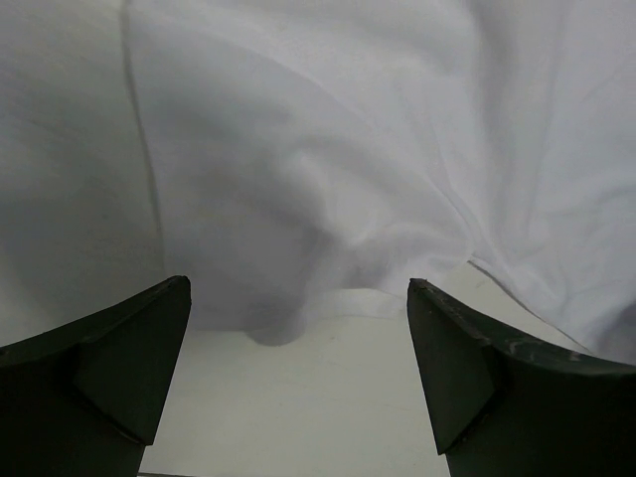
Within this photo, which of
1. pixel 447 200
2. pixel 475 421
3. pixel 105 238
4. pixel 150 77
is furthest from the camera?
pixel 447 200

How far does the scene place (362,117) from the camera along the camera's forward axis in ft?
0.546

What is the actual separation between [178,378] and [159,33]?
16.3cm

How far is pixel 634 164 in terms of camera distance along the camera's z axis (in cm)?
23.3

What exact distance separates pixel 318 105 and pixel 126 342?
11.2 centimetres

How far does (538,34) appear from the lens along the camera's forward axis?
0.172 m

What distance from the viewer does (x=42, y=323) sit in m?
0.168

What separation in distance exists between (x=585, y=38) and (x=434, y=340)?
0.168m

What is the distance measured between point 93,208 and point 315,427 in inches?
7.95

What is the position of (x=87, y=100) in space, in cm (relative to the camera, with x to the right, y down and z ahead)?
(-7.7, -4.9, 13.3)

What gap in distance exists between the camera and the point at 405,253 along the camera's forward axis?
212 mm

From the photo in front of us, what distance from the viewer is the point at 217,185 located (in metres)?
0.162

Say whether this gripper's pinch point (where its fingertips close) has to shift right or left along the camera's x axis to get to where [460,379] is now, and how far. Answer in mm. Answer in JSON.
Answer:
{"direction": "right", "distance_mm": 42}

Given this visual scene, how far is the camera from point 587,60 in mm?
187

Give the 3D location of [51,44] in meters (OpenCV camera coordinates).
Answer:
(-0.082, -0.063, 0.123)

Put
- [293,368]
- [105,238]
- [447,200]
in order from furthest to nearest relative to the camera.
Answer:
[293,368] > [447,200] > [105,238]

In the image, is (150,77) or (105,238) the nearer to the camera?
(150,77)

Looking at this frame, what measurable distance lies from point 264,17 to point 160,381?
128mm

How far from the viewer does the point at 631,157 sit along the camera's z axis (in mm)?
230

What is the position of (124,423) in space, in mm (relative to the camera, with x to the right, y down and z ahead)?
(-48, 47, 100)

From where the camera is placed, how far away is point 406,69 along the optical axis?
0.162 metres

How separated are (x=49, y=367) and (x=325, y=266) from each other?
0.461ft

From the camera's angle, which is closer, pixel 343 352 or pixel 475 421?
pixel 475 421

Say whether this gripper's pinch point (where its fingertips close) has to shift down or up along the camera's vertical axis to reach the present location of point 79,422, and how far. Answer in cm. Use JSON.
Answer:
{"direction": "down", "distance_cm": 2.1}

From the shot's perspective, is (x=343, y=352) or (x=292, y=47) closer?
(x=292, y=47)

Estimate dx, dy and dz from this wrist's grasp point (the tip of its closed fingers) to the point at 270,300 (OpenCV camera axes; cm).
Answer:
(-1.5, 1.3, 5.1)

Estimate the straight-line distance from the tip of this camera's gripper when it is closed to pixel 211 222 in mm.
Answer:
49
